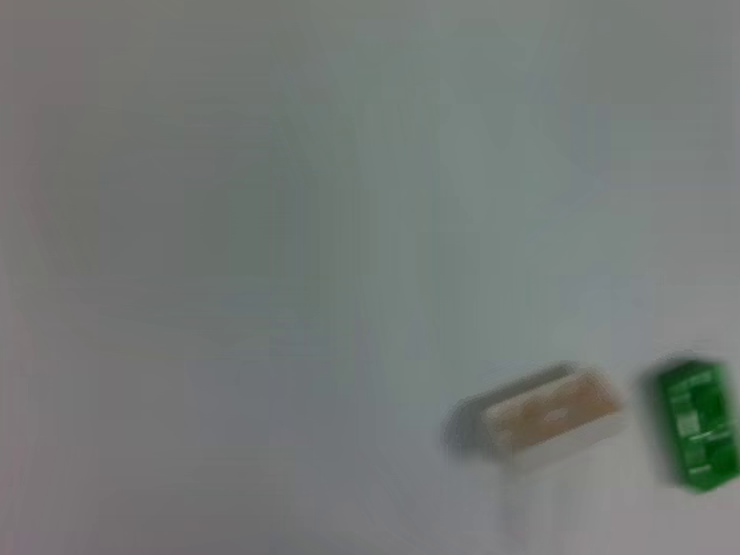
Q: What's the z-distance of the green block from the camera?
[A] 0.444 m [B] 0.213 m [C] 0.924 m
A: [B]
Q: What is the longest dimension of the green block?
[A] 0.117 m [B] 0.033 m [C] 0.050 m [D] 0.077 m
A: [B]
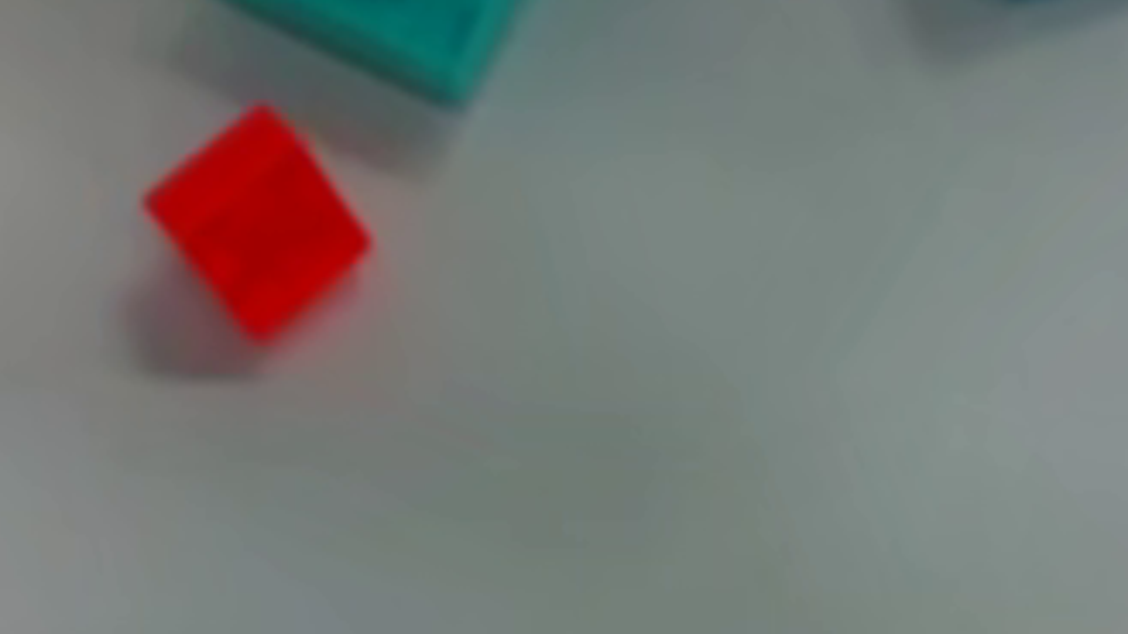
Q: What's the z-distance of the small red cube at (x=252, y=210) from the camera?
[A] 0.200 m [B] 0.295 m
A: [A]
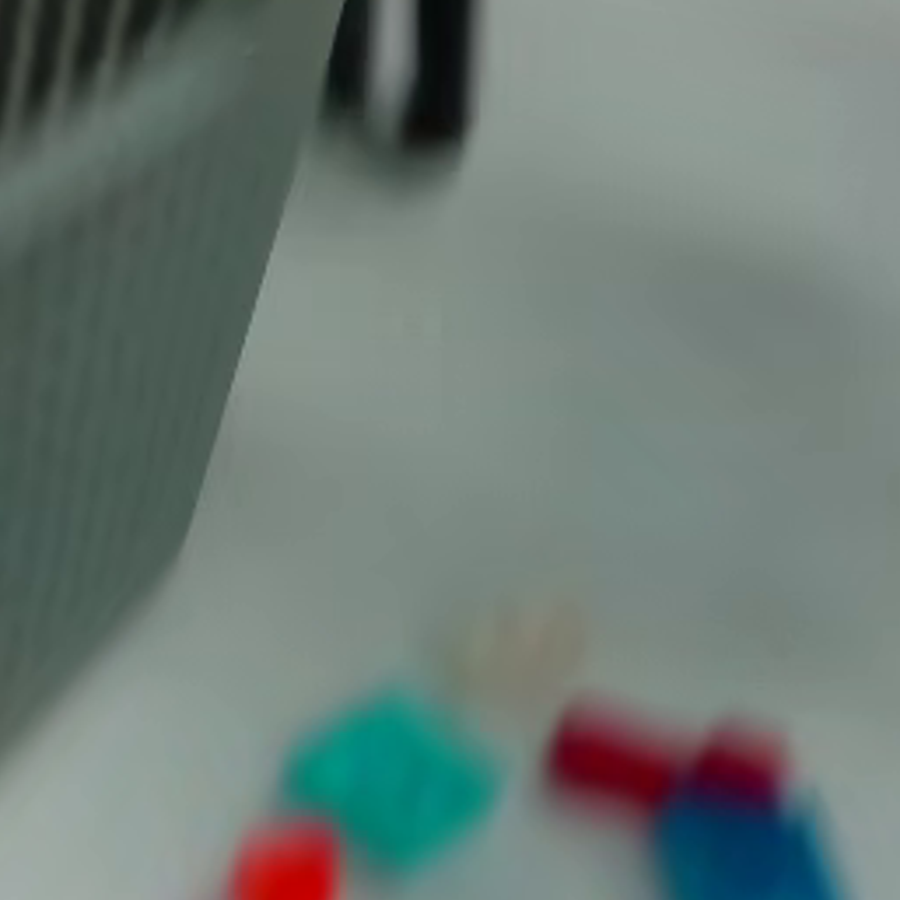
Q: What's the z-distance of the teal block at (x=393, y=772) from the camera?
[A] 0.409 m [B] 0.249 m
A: [A]
